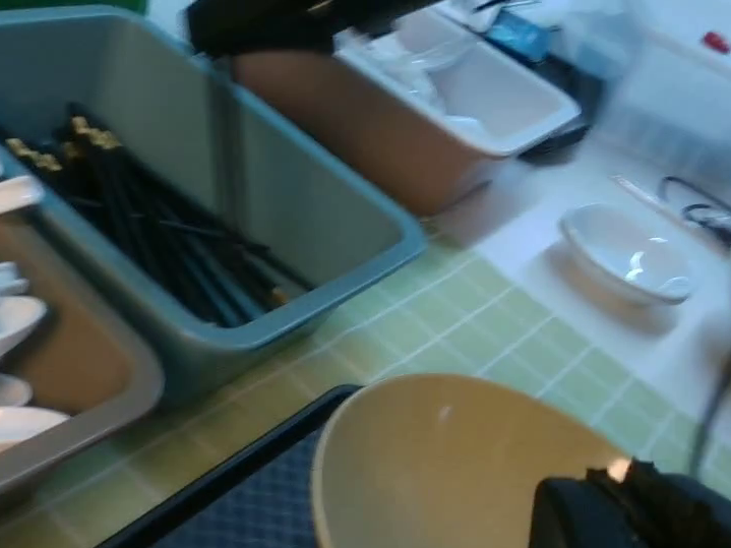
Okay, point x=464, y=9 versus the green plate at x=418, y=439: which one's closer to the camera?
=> I can't answer that: there isn't a green plate in the photo.
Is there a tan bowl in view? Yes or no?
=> Yes
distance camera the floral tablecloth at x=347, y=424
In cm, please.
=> I can't tell, because I don't see any floral tablecloth.
